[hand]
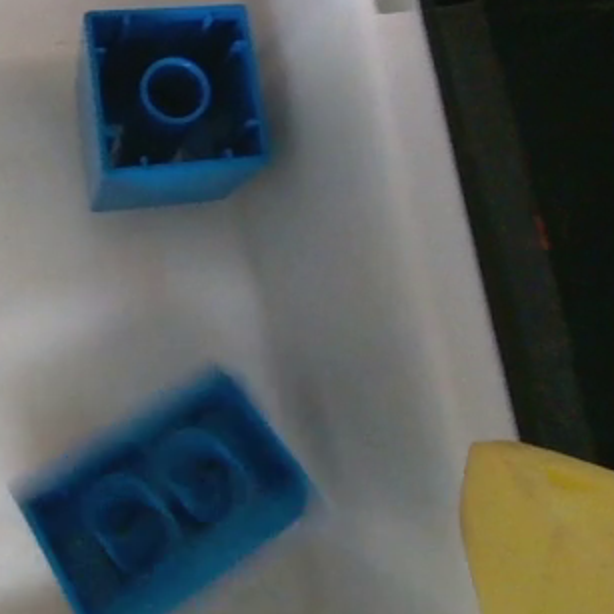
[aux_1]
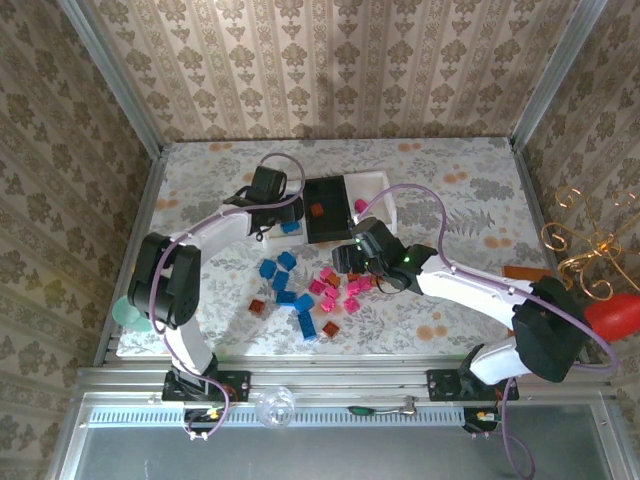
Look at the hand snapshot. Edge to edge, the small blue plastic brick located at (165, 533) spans 3 centimeters.
